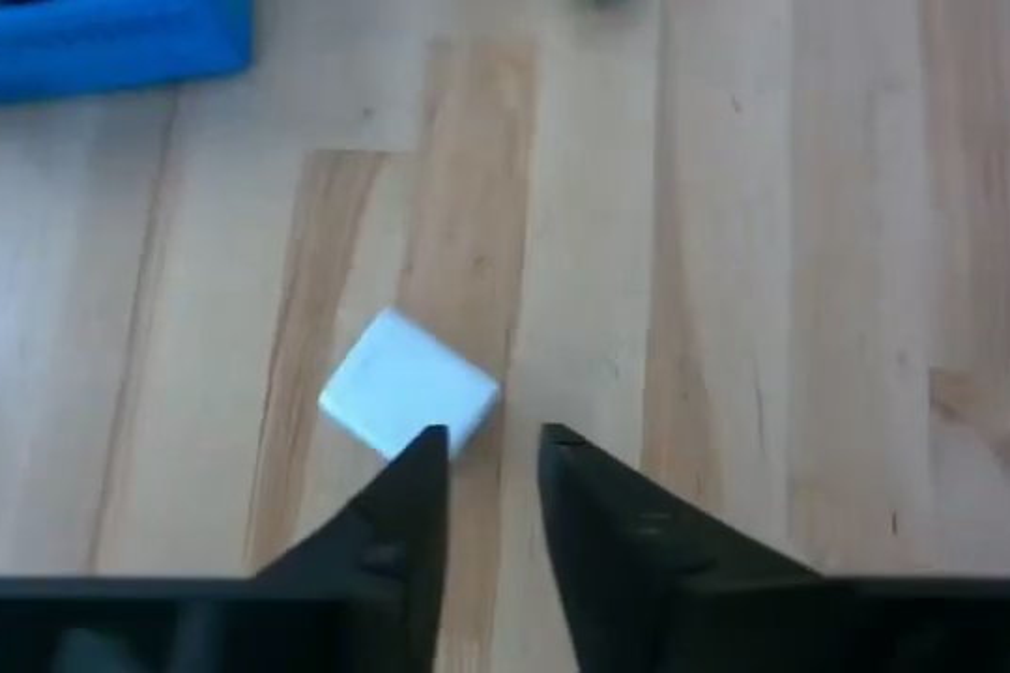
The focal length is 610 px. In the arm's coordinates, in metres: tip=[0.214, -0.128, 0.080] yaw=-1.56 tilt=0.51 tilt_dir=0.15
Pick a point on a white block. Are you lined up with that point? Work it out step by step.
White block: at (406, 389)
Where the gripper would land: (496, 442)
Error right in the image: about -0.027 m
Error up in the image: about 0.016 m
Image right, in the arm's axes = (cos(yaw), sin(yaw)) = (cos(-1.56), sin(-1.56)) = (0.011, -1.000)
Image up, in the arm's axes = (-sin(yaw), cos(yaw)) = (1.000, 0.011)
Move = error right * image right + error up * image up = -0.027 * (0.011, -1.000) + 0.016 * (1.000, 0.011) = (0.016, 0.027) m
New position = tip + move = (0.214, -0.128) + (0.016, 0.027) = (0.230, -0.101) m
Length of the move = sqrt(0.016^2 + 0.027^2) = 0.031 m
Lined up (within 0.02 m)? 0.031 >= 0.02, so no
